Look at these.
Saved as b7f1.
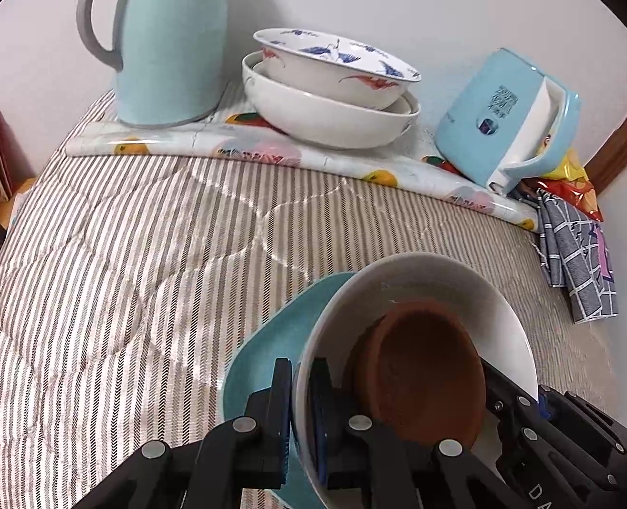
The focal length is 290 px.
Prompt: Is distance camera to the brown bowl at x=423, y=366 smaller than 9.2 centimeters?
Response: no

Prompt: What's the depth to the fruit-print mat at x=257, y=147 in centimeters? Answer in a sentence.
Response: Seen from the camera, the fruit-print mat at x=257, y=147 lies at a depth of 25.6 centimeters.

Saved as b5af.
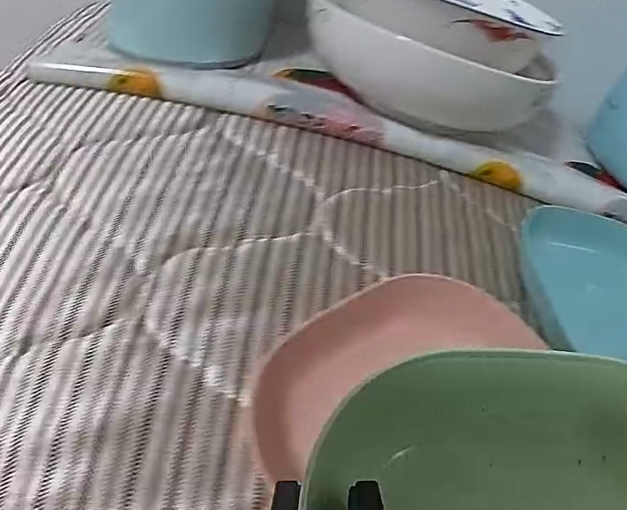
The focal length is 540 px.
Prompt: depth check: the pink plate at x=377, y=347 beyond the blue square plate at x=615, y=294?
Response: no

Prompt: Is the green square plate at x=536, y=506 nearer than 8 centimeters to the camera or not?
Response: no

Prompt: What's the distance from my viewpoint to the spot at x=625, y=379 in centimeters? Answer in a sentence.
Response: The distance between the lens and the spot at x=625, y=379 is 14.1 centimeters.

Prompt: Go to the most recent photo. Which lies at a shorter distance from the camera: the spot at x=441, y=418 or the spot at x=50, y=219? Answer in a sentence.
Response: Between the spot at x=441, y=418 and the spot at x=50, y=219, the lens is nearest to the spot at x=441, y=418.

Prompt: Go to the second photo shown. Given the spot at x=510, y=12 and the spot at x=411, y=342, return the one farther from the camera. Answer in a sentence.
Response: In terms of distance to the camera, between the spot at x=510, y=12 and the spot at x=411, y=342 the larger belongs to the spot at x=510, y=12.

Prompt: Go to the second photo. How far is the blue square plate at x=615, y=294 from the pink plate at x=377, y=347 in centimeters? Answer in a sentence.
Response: Taking depth into account, the blue square plate at x=615, y=294 and the pink plate at x=377, y=347 are 18.6 centimeters apart.

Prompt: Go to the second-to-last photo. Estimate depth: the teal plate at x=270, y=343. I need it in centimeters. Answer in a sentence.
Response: The camera is separated from the teal plate at x=270, y=343 by 15.0 centimeters.

